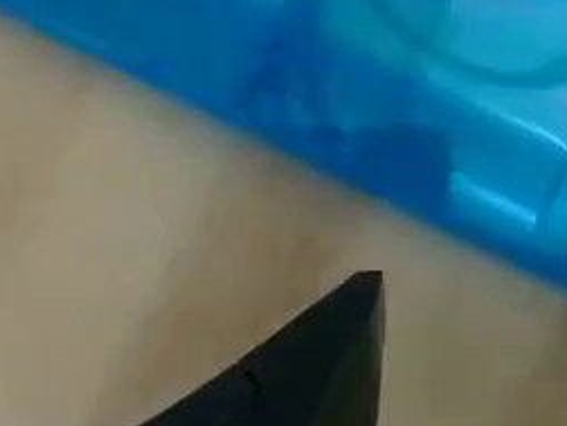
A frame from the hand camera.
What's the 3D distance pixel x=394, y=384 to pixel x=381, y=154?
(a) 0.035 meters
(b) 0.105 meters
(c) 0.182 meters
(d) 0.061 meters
(a) 0.035 meters
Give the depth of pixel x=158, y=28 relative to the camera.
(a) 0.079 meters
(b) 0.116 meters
(b) 0.116 meters
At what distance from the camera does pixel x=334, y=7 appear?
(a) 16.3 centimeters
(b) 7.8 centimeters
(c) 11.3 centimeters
(c) 11.3 centimeters
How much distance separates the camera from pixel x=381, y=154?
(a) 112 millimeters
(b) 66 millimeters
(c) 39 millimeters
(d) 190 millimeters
(a) 112 millimeters
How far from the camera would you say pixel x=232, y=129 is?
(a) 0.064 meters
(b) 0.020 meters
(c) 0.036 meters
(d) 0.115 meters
(d) 0.115 meters
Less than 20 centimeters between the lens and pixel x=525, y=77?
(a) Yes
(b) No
(a) Yes
